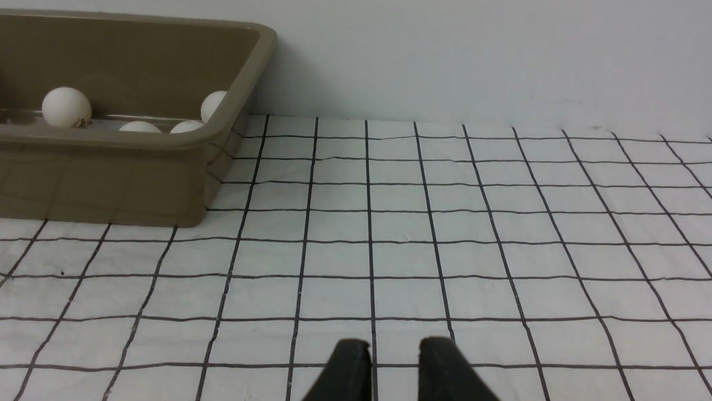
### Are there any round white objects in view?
Yes, there are some round white objects in view.

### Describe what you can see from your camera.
A white surface with a grid of dark lines fills most of the view, with a plain pale wall behind it. At the upper left is a brownish container holding several white rounded objects. The dark tips of your gripper show at the bottom edge.

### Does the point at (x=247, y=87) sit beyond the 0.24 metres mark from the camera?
yes

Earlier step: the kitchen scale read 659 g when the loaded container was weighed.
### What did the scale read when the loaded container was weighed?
659 g

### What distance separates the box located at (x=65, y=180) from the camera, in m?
0.434

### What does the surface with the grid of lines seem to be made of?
It seems to be made of fabric, as the lines are slightly wavy like those on a cloth.

